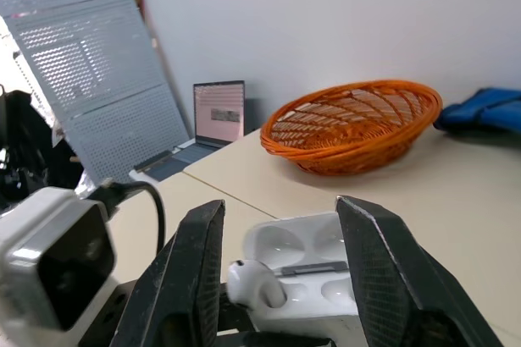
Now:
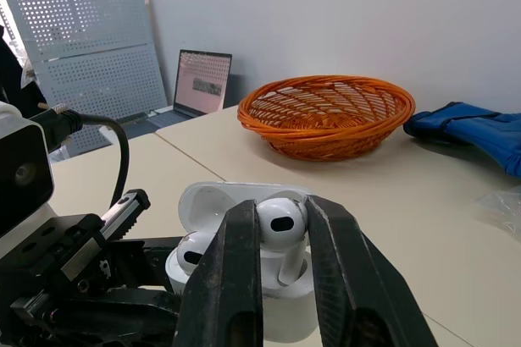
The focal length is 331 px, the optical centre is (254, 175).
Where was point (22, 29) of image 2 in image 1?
[47, 93]
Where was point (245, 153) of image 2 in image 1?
[275, 178]
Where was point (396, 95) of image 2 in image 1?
[419, 93]
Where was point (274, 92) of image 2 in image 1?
[293, 111]
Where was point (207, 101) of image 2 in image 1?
[227, 128]
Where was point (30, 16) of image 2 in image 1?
[52, 80]
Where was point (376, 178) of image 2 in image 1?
[415, 183]
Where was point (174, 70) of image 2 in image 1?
[191, 105]
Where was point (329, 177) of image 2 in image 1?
[365, 190]
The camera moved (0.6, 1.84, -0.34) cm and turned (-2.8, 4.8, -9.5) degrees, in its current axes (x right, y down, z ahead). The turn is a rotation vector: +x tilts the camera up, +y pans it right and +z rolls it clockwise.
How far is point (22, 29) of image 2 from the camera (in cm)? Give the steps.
Same point in image 1: (47, 93)
Lens distortion: small
With the camera's turn undone = (47, 93) rotated by (2.8, -4.8, 9.5) degrees = (22, 32)
Parallax in y = 32 - 29 = 3 px, too small to triangulate
Estimated depth ≈ 127.0 cm
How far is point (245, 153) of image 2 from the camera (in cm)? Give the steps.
Same point in image 1: (275, 178)
Lens distortion: small
With the camera's turn undone = (275, 178) rotated by (2.8, -4.8, 9.5) degrees = (248, 163)
Parallax in y = 163 - 153 = 10 px
Pixels from centre = 163 - 175 = -12 px
Depth = (focal length × move down - pixels from centre × move ahead) / parallax = (331 × 1.84 - (-12) × (-0.34)) / 10 = (609.04 - 4.08) / 10 = 604.96 / 10 = 60.5 cm
